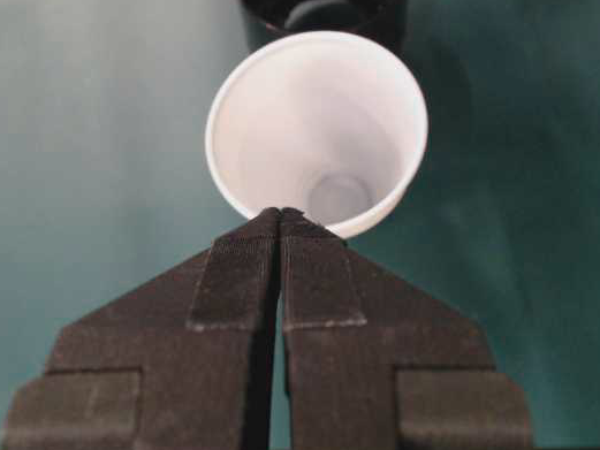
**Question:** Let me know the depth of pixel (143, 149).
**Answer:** 36.4cm

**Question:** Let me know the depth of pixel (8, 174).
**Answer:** 37.2cm

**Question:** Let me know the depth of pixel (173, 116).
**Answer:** 36.7cm

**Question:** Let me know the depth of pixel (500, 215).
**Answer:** 32.3cm

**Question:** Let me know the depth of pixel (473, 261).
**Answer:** 31.9cm

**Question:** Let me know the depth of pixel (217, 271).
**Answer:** 10.9cm

